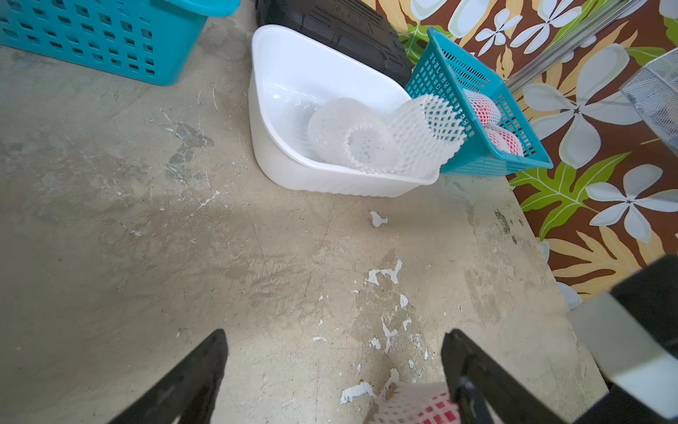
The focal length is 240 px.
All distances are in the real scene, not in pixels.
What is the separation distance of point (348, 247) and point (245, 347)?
0.135m

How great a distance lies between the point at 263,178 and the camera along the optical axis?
24.3 cm

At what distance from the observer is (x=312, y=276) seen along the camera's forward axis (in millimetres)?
231

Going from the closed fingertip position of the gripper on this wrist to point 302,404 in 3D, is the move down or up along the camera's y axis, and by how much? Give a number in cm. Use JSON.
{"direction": "down", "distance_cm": 9.1}

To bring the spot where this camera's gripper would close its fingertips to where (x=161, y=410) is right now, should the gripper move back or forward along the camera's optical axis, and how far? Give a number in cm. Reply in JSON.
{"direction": "back", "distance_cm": 3.6}

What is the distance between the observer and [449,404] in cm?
17.9

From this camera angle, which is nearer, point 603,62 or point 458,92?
point 458,92

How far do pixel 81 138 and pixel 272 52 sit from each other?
181 mm

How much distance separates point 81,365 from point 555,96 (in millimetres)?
955

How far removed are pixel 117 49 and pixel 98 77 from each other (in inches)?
1.53

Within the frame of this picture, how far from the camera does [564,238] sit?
61.2 cm

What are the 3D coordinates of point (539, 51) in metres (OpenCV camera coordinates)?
(0.533, -0.390, 0.625)

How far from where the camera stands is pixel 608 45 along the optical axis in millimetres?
556

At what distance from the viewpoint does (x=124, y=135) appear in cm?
18.9

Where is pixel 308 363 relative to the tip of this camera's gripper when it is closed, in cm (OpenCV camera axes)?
(-2.4, 7.0, 10.4)

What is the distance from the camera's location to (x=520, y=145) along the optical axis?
0.543 meters

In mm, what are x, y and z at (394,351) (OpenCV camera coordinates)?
(60, 139, 249)

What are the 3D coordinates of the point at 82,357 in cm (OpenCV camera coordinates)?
(-14.5, 7.9, 13.5)

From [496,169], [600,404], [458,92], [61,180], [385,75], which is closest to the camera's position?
[600,404]

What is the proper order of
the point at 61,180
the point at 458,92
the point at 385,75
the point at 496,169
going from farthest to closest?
the point at 496,169
the point at 458,92
the point at 385,75
the point at 61,180

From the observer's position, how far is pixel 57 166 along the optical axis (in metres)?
0.160

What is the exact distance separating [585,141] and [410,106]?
63.8cm

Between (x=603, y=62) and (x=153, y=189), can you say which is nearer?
(x=153, y=189)

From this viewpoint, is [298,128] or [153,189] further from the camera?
[298,128]

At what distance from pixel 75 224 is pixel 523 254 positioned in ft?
2.286

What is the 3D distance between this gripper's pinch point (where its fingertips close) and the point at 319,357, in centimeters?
13.1

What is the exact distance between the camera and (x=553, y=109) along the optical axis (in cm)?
63.8
